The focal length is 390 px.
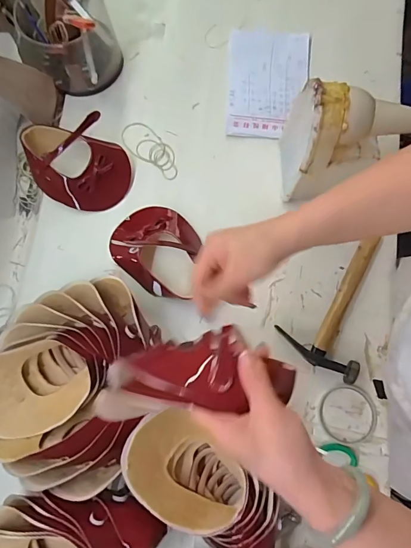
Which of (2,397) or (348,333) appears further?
(348,333)

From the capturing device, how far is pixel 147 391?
0.36 m

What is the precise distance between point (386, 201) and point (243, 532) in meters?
0.43

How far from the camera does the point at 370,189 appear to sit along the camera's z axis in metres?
0.38

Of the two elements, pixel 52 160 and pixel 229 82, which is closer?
pixel 52 160

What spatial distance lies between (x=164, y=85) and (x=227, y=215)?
271 mm

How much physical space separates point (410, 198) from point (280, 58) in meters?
0.48

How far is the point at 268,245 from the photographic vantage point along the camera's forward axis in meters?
0.37

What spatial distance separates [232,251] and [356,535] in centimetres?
25.3

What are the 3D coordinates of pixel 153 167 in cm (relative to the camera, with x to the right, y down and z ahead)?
(-9.1, -18.6, 67.9)

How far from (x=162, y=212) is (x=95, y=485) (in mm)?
417

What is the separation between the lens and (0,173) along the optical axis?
0.68 meters

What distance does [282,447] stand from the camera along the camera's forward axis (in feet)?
1.00

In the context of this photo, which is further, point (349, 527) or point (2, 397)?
point (2, 397)

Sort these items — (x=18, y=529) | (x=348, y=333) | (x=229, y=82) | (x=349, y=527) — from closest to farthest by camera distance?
(x=349, y=527), (x=18, y=529), (x=348, y=333), (x=229, y=82)

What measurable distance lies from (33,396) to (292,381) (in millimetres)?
396

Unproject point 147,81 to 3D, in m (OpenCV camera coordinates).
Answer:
(-0.107, -0.355, 0.717)

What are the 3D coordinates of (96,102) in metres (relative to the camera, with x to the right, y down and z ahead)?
(-0.195, -0.305, 0.692)

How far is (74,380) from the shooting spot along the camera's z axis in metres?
0.57

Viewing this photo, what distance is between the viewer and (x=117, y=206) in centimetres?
66.4

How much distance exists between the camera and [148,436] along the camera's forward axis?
506 millimetres

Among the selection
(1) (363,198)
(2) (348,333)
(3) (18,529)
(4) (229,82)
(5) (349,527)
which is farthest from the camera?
(4) (229,82)

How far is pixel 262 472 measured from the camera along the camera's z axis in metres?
0.31
